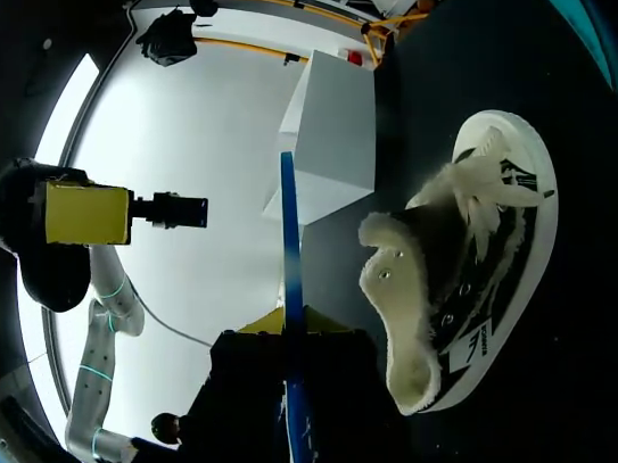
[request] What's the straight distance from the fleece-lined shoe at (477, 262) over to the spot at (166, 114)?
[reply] 1.867 metres.
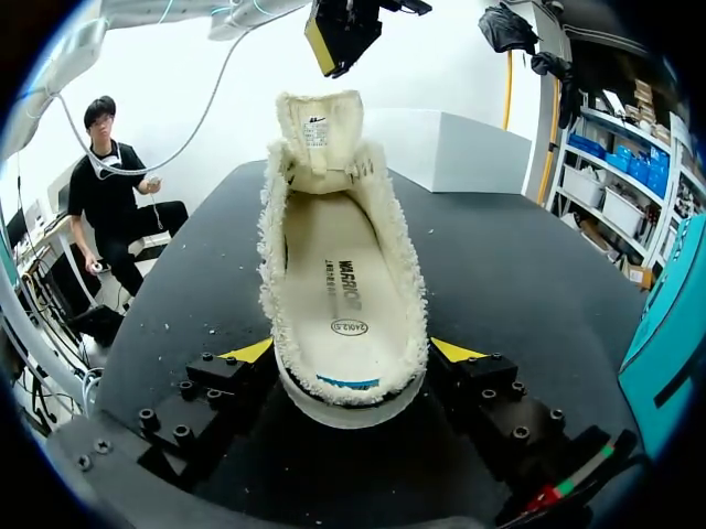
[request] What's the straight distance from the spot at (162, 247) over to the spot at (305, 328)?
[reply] 1.985 metres.
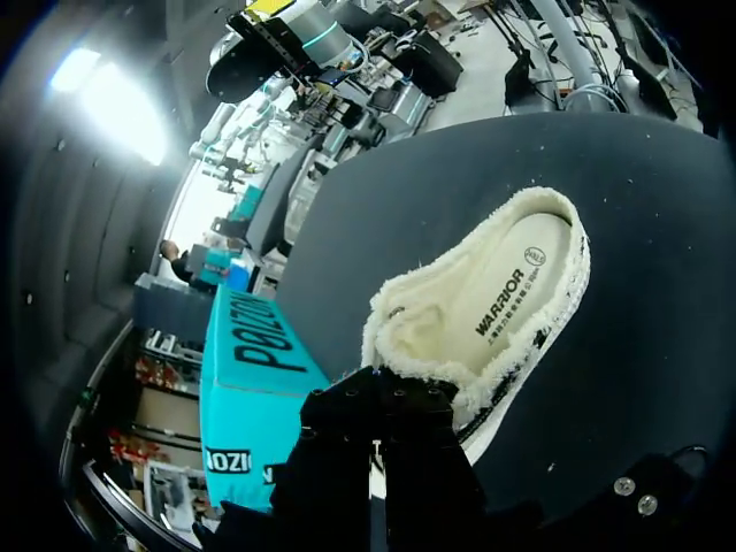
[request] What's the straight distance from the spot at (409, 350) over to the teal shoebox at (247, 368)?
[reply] 0.220 metres.
